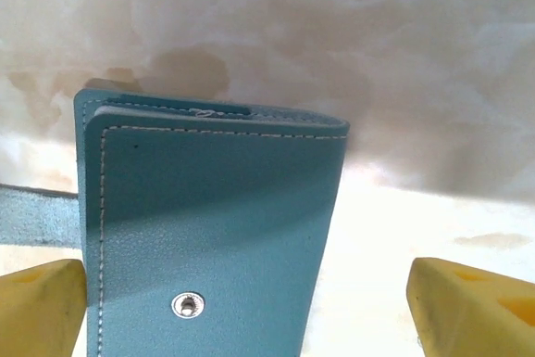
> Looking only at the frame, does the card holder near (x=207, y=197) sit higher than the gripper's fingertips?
yes
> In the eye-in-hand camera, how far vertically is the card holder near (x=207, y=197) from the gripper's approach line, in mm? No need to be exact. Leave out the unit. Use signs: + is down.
-18
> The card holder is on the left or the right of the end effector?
left
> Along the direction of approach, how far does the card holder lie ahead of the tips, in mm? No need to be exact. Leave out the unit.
9
